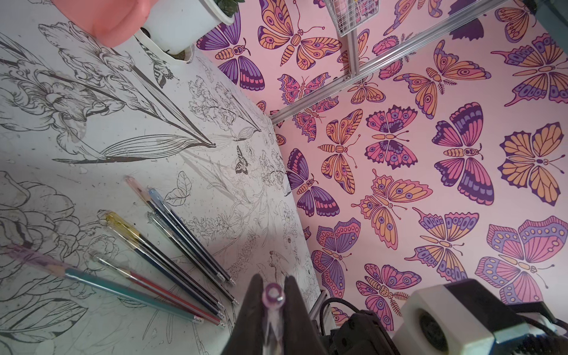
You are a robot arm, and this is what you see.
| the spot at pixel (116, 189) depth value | 0.233 metres |
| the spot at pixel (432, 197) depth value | 0.671 metres |
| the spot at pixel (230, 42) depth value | 0.583 metres |
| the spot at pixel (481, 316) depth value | 0.108 metres |
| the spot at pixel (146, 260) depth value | 0.233 metres |
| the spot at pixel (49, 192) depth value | 0.181 metres |
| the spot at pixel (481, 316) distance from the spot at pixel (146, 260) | 0.292 metres |
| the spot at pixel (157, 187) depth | 0.283 metres |
